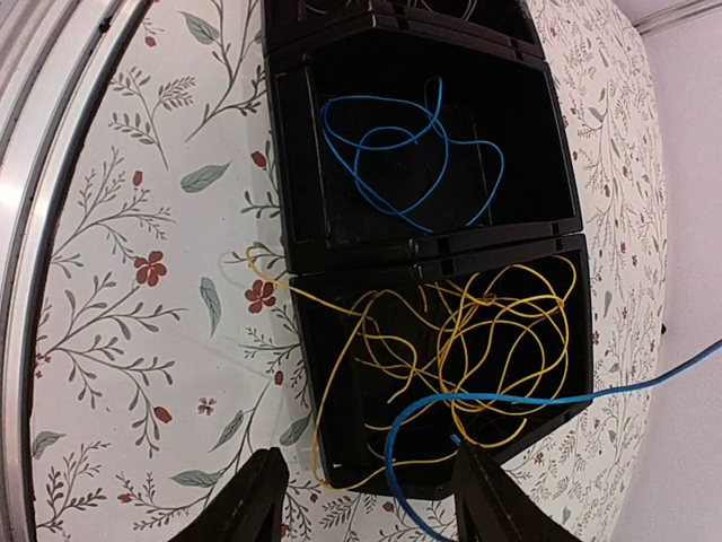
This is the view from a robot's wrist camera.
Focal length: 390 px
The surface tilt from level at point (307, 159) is 36 degrees.
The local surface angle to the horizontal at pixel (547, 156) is 85 degrees.
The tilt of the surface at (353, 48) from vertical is 2 degrees.
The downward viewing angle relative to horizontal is 64 degrees.
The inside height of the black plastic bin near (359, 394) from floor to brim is 7.6 cm.
